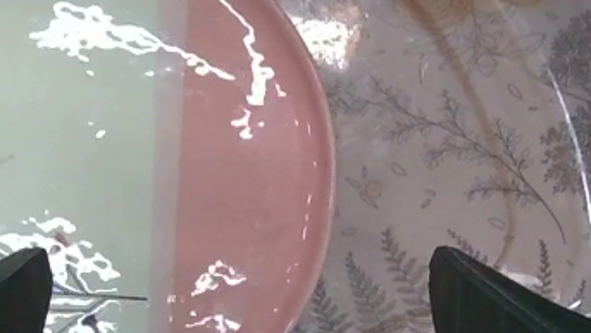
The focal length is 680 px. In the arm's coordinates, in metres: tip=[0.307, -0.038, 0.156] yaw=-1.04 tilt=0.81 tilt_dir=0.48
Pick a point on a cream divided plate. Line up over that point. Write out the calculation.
Cream divided plate: at (49, 73)
Spot straight below the gripper: (226, 207)
Offset right in the picture ≈ -0.067 m
Offset up in the picture ≈ 0.051 m
Picture right, in the arm's axes = (cos(yaw), sin(yaw)) = (cos(-1.04), sin(-1.04)) = (0.506, -0.862)
Picture up, in the arm's axes = (-sin(yaw), cos(yaw)) = (0.862, 0.506)
Move = offset right × picture right + offset up × picture up = -0.067 × (0.506, -0.862) + 0.051 × (0.862, 0.506) = (0.010, 0.084) m
Goal = tip + move = (0.307, -0.038) + (0.010, 0.084) = (0.317, 0.046) m
Distance to move = √(0.010² + 0.084²) = 0.085 m
Already lined up (within 0.02 m)? 0.085 ≥ 0.02, so no
